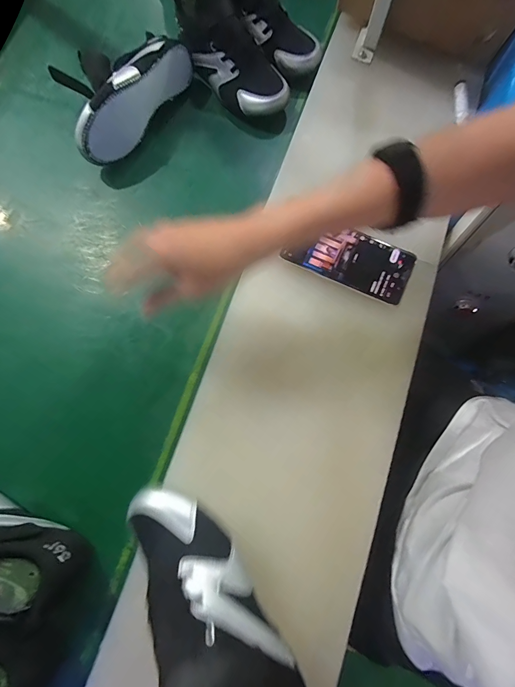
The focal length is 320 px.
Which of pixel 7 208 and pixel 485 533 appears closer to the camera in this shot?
pixel 485 533

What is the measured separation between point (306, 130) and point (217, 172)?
139mm

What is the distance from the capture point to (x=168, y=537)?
29.7 cm

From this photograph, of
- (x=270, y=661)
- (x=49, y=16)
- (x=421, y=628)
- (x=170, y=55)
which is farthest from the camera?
(x=49, y=16)

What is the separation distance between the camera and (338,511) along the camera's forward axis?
0.38 metres

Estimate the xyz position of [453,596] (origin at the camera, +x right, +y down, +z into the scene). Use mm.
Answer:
(181, 234, 294)

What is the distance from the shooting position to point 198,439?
1.263ft

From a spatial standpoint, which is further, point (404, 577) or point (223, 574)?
point (404, 577)

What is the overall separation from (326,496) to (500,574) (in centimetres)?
17.3

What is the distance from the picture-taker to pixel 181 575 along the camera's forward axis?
0.28m

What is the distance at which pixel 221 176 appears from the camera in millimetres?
481

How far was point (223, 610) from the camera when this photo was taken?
0.890 ft

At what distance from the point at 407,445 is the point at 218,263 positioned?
0.32 metres

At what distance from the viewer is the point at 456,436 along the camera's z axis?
16.49 inches

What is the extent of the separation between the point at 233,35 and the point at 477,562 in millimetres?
701

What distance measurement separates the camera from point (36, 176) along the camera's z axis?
0.48 metres

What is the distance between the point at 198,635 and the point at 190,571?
1.70 inches

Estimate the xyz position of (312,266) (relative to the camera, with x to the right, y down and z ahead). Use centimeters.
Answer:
(6.9, -9.6, 39.9)

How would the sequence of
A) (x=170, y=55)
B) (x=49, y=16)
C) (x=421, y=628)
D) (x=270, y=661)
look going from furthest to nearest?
1. (x=49, y=16)
2. (x=170, y=55)
3. (x=421, y=628)
4. (x=270, y=661)

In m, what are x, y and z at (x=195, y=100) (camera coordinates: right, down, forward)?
(-0.101, -0.400, 0.524)

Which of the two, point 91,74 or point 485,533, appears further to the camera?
point 91,74

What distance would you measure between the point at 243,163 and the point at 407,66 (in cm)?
29.6

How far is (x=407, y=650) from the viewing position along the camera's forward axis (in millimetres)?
393
